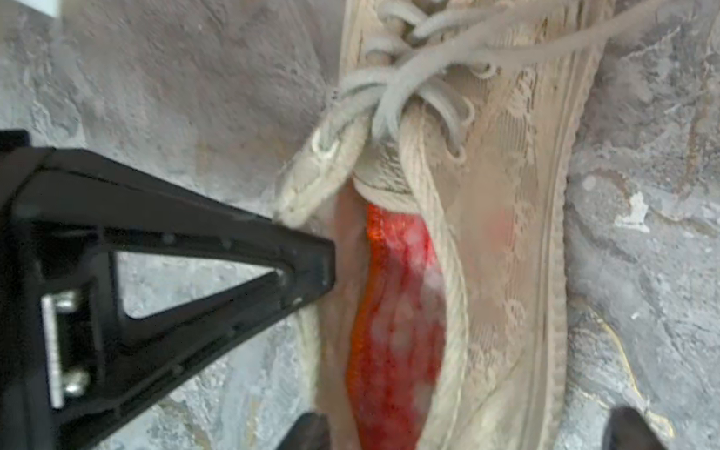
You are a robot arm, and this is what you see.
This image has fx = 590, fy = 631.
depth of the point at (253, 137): 285 mm
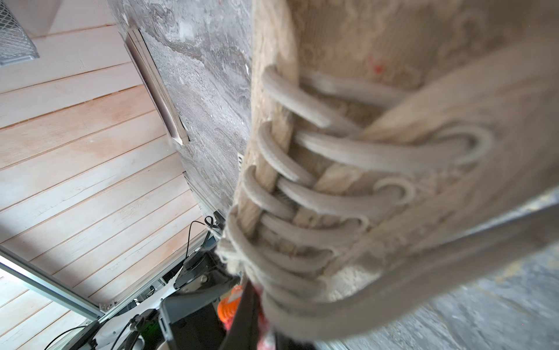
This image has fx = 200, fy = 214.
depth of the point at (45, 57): 368 mm
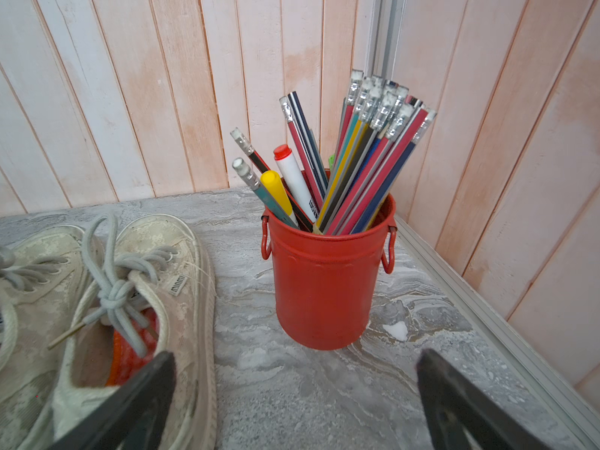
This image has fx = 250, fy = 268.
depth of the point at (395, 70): 425 mm
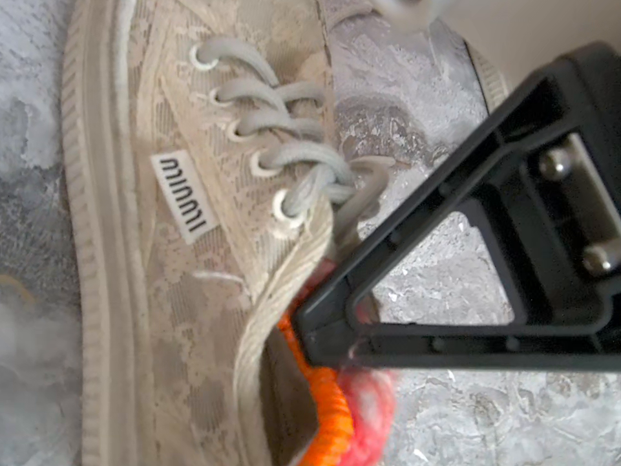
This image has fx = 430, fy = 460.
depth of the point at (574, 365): 91 mm
